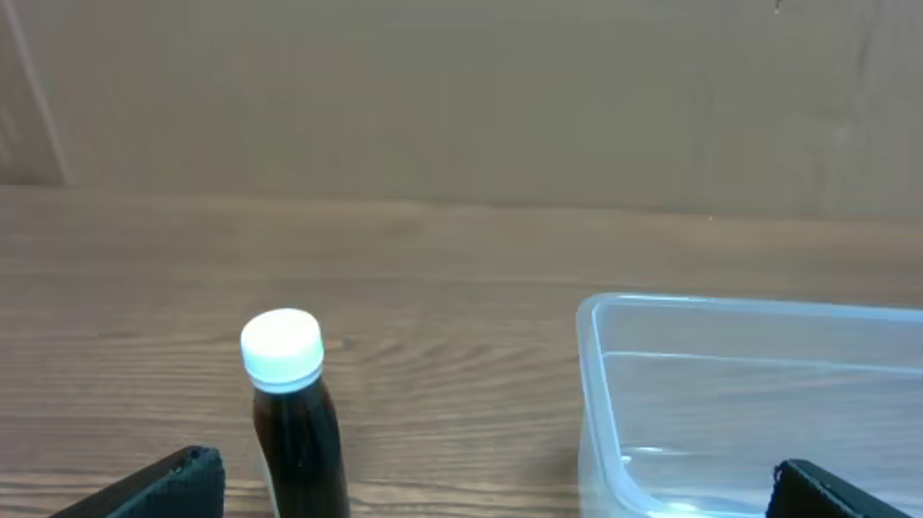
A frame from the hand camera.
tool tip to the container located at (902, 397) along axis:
15.8 cm
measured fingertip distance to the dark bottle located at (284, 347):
14.3 cm
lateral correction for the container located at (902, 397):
Right
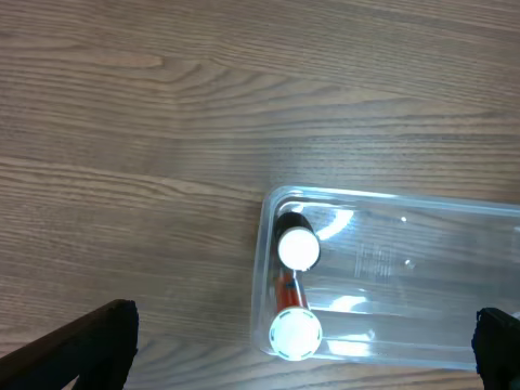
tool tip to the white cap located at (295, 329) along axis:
6.0 cm
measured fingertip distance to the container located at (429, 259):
31.6 cm
